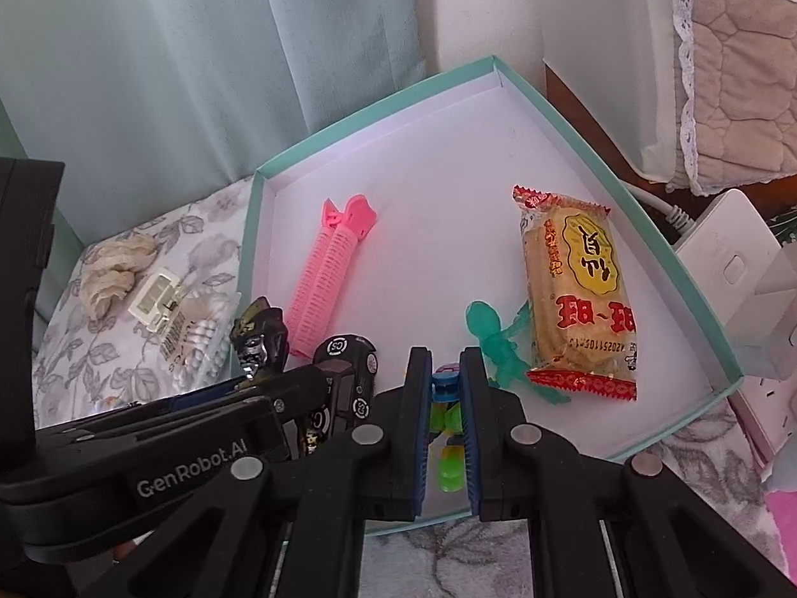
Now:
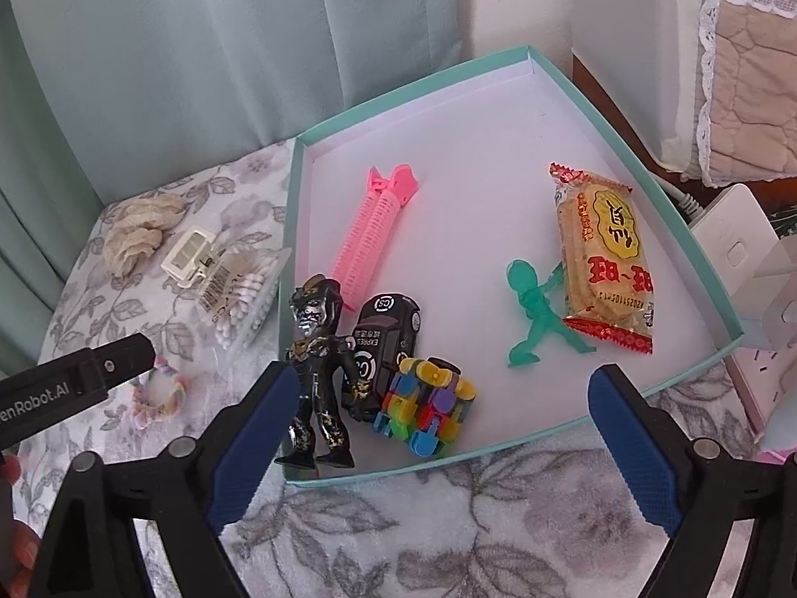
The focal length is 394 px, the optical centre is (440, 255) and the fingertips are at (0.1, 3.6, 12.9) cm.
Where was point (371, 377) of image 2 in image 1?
[325, 428]
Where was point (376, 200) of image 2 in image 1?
[330, 235]
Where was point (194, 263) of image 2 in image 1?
[158, 308]
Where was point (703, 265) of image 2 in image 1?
[693, 294]
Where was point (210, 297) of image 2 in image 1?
[169, 344]
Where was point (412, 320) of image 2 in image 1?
[368, 362]
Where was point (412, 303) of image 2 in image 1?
[367, 344]
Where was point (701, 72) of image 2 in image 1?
[680, 66]
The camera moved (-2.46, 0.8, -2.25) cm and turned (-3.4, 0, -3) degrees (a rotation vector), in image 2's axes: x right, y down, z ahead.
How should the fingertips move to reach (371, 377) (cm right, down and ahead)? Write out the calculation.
In image 1: (325, 428)
Lens distortion: too large to triangulate
Depth by eye: about 18.0 cm
Right of the camera: about -3.3 cm
Down from the camera: about 5.8 cm
Offset = (right, down, depth) - fingertips = (-3.3, 5.8, 18.0) - (0.1, 3.6, 12.9) = (-3.4, 2.2, 5.1) cm
Between the fingers? no
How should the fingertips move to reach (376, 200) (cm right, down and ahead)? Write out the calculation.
In image 1: (330, 235)
Lens distortion: small
Without the rotation = (330, 235) rotated by (3.4, 0, 3) degrees = (331, 206)
Shift in x = 331 - 376 = -45 px
Pixels from centre = 331 - 440 = -109 px
Depth = (focal length * move right - pixels from centre * move ahead) / shift = (394 * (-2.46) - (-109) * (-2.25)) / (-45) = (-969.24 - 245.25) / (-45) = -1214.49 / (-45) = 27.0 cm
Right of the camera = (x - centre x) * depth / focal length = (376 - 440) * 27.0 / 394 = -4.4 cm
Down from the camera = (y - centre y) * depth / focal length = (200 - 255) * 27.0 / 394 = -3.8 cm
Offset = (right, down, depth) - fingertips = (-4.4, -3.8, 27.0) - (0.1, 3.6, 12.9) = (-4.5, -7.4, 14.1) cm
Between the fingers? no
